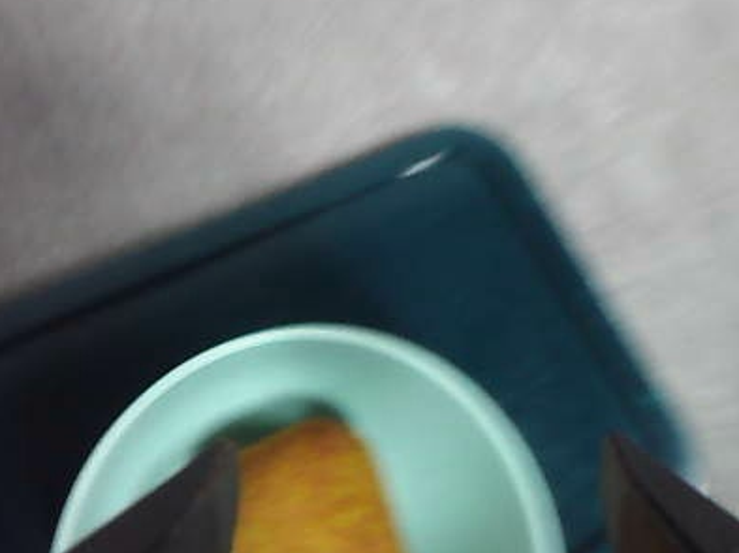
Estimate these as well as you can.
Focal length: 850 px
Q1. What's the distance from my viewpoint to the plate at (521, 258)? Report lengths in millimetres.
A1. ~311 mm

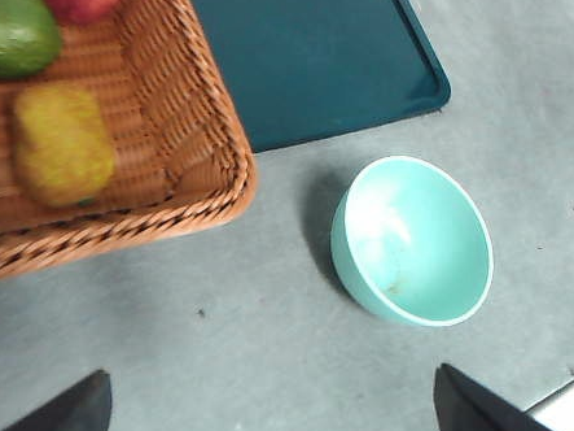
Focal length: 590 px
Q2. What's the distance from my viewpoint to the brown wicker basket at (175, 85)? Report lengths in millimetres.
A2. ~372 mm

